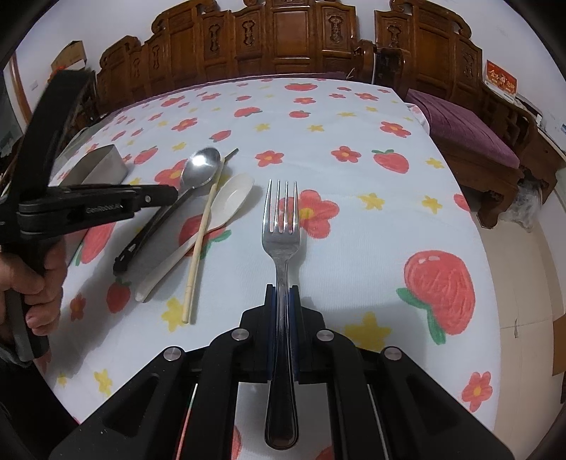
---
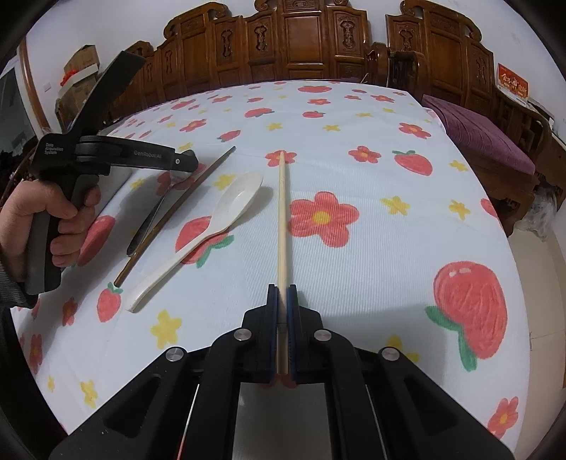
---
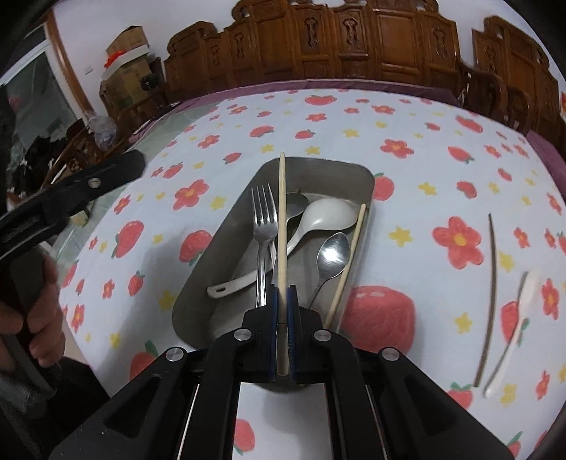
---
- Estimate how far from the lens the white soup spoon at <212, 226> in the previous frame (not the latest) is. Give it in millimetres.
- 169 mm
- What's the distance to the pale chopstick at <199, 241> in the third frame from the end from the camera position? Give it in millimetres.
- 180 mm
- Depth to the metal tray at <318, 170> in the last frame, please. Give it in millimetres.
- 228 mm
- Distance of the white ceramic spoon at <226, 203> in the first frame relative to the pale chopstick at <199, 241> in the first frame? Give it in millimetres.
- 47 mm
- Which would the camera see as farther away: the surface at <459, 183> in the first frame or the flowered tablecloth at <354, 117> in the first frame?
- the surface at <459, 183> in the first frame
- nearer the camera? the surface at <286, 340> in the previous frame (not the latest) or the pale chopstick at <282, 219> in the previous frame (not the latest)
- the surface at <286, 340> in the previous frame (not the latest)
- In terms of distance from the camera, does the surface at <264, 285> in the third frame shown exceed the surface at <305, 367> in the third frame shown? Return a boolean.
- true
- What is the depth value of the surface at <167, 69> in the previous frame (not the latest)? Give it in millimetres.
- 1032 mm
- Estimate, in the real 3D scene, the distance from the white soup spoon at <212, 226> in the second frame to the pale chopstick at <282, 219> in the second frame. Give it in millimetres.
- 56 mm
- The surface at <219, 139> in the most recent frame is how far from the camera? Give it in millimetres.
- 431 mm
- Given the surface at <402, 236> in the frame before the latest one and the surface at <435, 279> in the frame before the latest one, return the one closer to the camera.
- the surface at <435, 279> in the frame before the latest one
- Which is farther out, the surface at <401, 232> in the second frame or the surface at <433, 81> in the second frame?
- the surface at <433, 81> in the second frame
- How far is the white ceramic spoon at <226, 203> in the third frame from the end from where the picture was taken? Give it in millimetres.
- 203 mm
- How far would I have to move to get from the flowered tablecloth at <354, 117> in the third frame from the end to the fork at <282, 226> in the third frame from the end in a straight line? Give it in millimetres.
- 282 mm
